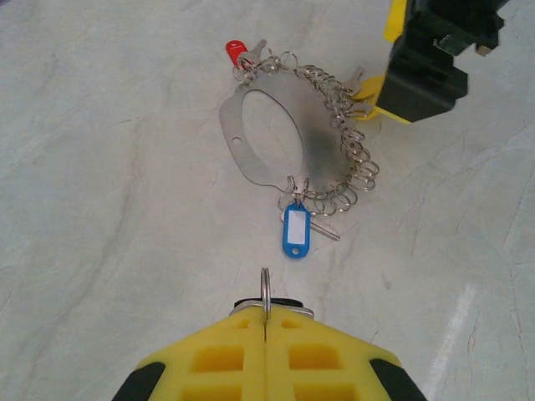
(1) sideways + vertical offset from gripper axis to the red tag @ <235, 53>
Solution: Left by 31 millimeters / up by 61 millimeters.
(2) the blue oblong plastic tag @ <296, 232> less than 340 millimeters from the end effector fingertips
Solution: Yes.
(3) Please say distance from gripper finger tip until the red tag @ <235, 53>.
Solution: 347 millimeters.
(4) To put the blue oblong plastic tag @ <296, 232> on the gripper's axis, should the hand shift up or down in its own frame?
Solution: Down.
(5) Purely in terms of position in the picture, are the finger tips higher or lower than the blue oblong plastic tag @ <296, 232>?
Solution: Lower.
